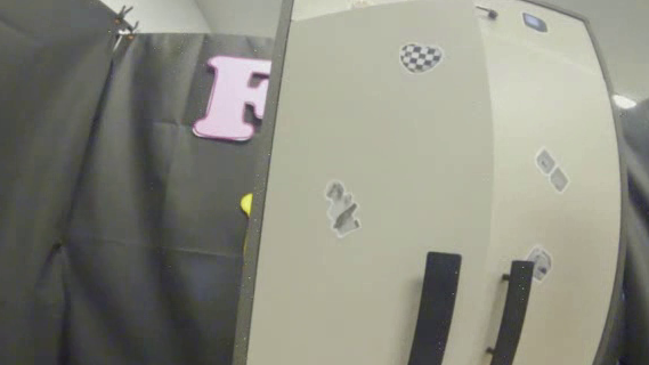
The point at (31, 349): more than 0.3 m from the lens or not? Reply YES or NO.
YES.
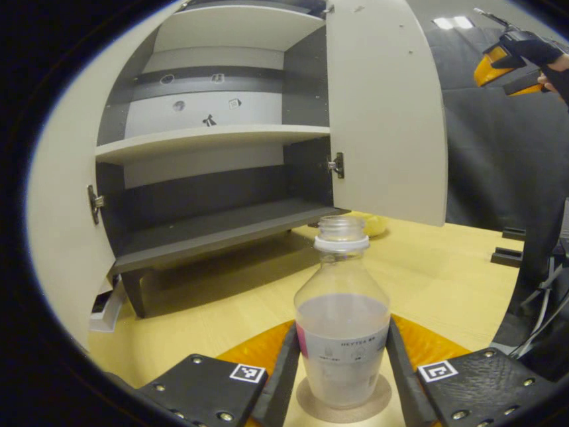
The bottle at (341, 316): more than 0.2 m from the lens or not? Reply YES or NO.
NO.
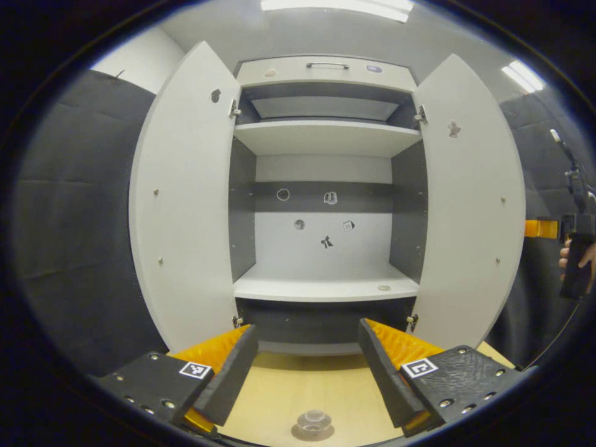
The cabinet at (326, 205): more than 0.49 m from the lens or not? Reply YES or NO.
YES.
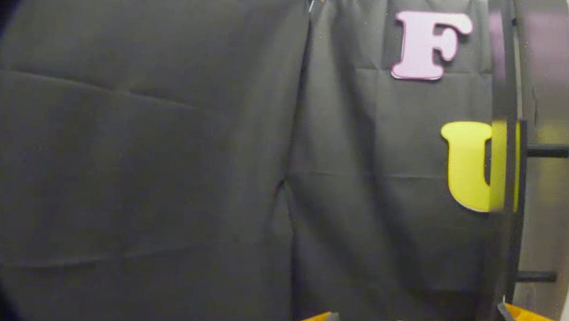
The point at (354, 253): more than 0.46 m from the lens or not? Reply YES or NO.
YES.
